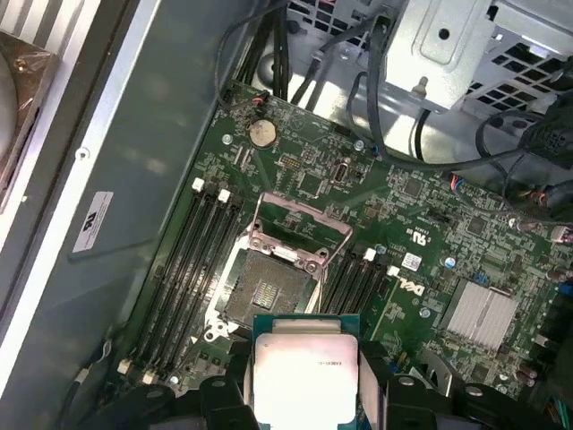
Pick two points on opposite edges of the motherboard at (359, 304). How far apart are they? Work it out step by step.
Actual size ~ 31.3 cm
Edges: (166, 227), (533, 374)
Size in pixels = sqrt((533 - 166)**2 + (374 - 227)**2) = 395 px
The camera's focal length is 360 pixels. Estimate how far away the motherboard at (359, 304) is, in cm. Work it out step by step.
Distance = focal length * actual size / size in pixels = 360 * 31.3 / 395 = 28.5 cm
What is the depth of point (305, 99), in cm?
28.8
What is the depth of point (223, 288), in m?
0.278
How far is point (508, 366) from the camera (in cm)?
28.3
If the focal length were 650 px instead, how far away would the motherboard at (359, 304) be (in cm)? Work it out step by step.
Distance = focal length * actual size / size in pixels = 650 * 31.3 / 395 = 51.5 cm
